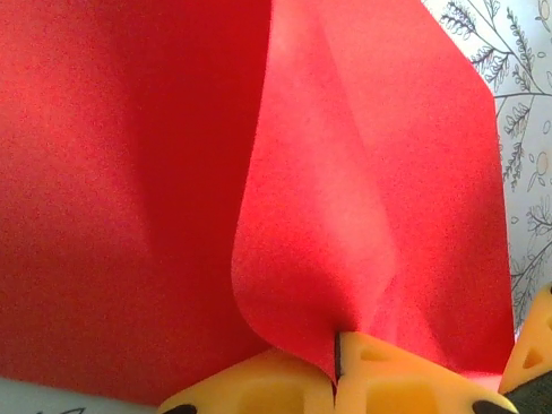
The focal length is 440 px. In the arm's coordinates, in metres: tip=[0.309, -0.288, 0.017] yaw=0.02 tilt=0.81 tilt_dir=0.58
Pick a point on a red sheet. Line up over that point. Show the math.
Red sheet: at (136, 50)
Where the gripper would land: (325, 350)
Offset right in the image ≈ -0.038 m
Offset up in the image ≈ 0.058 m
Image right, in the arm's axes = (cos(yaw), sin(yaw)) = (cos(0.02), sin(0.02)) = (1.000, 0.020)
Image up, in the arm's axes = (-sin(yaw), cos(yaw)) = (-0.020, 1.000)
Move = offset right · image right + offset up · image up = -0.038 · (1.000, 0.020) + 0.058 · (-0.020, 1.000) = (-0.039, 0.057) m
Target = tip + move = (0.309, -0.288) + (-0.039, 0.057) = (0.270, -0.231) m
Length of the move = √((-0.039)² + 0.057²) = 0.069 m
Lined up already (within 0.02 m)? 0.069 ≥ 0.02, so no
